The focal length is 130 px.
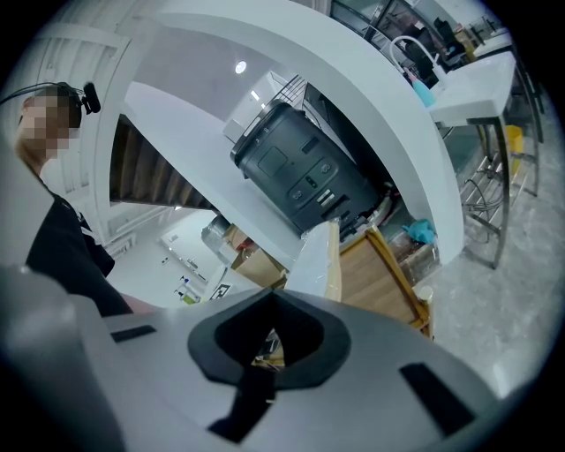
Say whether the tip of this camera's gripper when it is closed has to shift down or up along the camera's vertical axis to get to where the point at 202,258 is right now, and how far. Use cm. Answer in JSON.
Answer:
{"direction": "down", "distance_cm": 65.6}

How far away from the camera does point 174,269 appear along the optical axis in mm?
2153

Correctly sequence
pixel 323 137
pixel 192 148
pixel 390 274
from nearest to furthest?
pixel 390 274 → pixel 323 137 → pixel 192 148

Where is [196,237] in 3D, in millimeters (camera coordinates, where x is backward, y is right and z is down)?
(-2741, -1838, 290)

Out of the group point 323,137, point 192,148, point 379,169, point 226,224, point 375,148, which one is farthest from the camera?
point 226,224

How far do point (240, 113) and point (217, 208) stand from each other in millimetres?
3435

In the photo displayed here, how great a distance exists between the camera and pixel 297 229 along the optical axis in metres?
1.252

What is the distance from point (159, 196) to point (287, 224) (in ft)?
6.556

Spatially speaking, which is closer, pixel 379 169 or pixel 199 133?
pixel 379 169

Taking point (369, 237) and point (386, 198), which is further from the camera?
point (386, 198)

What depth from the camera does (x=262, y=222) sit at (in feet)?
2.919

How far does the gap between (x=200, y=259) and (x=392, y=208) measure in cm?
313.6

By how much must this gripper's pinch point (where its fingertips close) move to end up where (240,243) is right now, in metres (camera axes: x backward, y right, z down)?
(-1.216, -0.372, 0.131)

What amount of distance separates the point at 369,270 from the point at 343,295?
0.292 feet

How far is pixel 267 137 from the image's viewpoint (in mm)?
681

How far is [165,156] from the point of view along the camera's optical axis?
2.255 ft

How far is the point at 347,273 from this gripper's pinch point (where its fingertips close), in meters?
0.313

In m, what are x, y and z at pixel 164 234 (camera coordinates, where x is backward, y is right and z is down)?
(-2.354, -2.421, 0.199)

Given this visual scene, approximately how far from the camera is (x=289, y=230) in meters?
1.112

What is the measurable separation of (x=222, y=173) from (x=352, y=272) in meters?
1.034

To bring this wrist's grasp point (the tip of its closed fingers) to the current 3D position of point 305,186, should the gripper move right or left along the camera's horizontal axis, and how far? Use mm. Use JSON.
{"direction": "right", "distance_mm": 171}

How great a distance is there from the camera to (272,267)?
0.857m

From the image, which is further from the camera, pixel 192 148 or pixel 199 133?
pixel 199 133

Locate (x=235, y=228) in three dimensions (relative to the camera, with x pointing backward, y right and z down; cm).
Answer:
(-141.0, -46.2, 3.4)

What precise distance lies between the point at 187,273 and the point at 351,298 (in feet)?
9.687

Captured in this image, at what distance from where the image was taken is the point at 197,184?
2.419 ft

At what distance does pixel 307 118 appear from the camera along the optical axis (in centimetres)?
66.8
